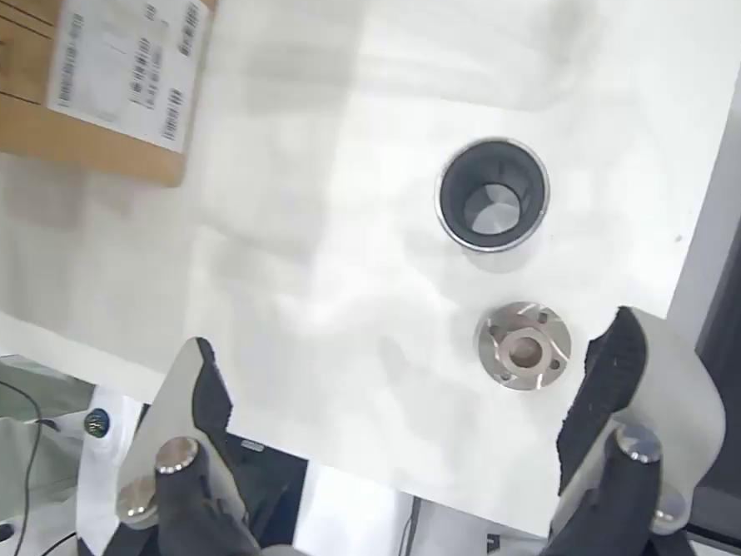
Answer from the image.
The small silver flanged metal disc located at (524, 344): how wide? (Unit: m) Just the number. 0.06
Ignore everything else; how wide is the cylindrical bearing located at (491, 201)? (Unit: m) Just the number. 0.05
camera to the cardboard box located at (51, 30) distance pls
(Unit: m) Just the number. 0.17
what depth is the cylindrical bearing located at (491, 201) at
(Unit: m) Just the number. 0.24
